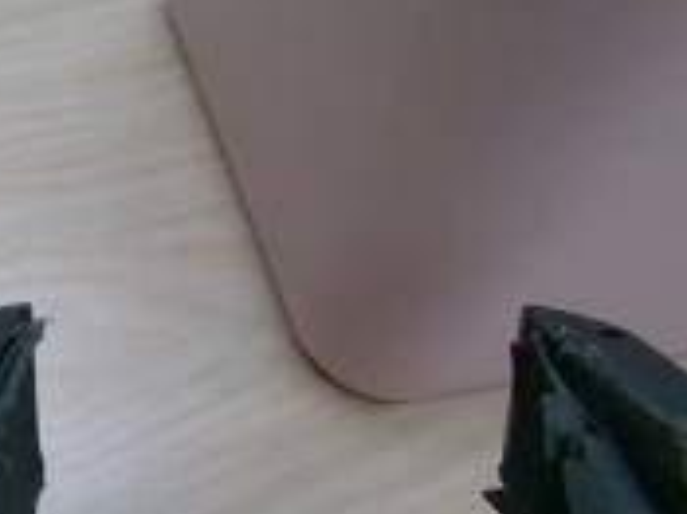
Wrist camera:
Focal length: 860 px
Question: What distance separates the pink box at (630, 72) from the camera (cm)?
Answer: 11.9 centimetres

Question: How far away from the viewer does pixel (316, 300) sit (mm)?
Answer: 165 millimetres

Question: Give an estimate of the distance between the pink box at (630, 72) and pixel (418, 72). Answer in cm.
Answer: 2.7 centimetres

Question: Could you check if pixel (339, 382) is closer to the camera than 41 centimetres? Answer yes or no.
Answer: yes

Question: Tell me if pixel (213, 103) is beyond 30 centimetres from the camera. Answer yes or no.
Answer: no

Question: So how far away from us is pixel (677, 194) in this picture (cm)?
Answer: 14.4 centimetres

